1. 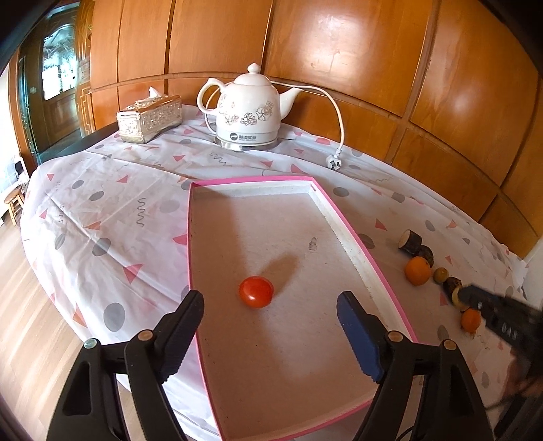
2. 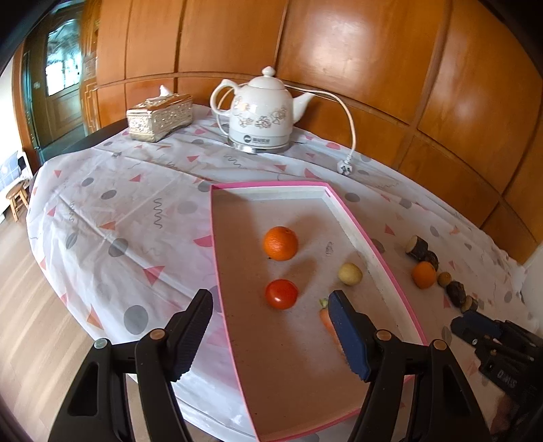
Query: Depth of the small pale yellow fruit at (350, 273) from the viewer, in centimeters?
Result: Estimated at 21.3 centimetres.
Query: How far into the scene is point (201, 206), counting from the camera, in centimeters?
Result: Roughly 28.4 centimetres from the viewpoint.
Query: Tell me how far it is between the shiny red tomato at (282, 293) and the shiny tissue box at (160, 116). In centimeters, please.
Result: Approximately 49.8 centimetres.
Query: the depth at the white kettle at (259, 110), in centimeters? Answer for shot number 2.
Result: Roughly 36.1 centimetres from the viewpoint.
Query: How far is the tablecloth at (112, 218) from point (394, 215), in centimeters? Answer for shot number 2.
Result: Around 48.6 centimetres.
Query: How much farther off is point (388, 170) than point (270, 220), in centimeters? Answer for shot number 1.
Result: It's 17.5 centimetres farther away.
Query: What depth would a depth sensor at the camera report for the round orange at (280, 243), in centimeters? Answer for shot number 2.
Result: 21.2 centimetres.
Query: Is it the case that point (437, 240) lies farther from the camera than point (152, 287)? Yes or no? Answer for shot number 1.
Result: yes
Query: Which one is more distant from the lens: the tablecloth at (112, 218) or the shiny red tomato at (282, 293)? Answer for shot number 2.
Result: The tablecloth, it's more distant.
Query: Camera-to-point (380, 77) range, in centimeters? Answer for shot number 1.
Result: Close to 32.2 centimetres.
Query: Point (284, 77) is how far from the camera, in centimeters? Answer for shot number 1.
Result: Around 41.4 centimetres.
